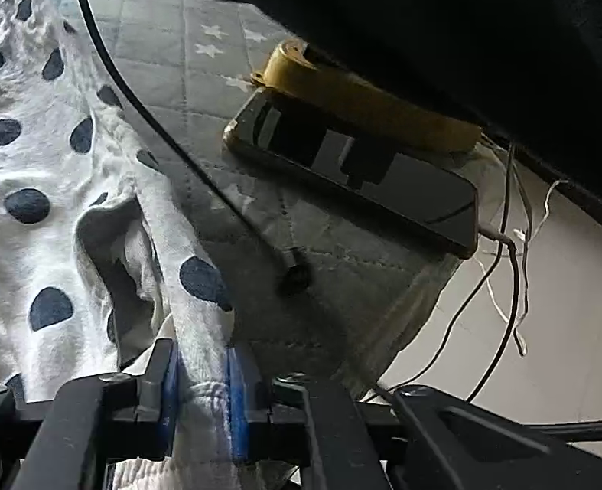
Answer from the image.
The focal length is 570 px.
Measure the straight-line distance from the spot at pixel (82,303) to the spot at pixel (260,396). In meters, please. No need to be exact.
0.12

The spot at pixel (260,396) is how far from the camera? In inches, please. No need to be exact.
4

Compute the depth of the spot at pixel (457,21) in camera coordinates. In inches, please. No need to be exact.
8

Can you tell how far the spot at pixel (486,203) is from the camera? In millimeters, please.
392

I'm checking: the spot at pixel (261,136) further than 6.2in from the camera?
Yes.

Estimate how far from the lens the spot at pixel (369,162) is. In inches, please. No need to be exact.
14

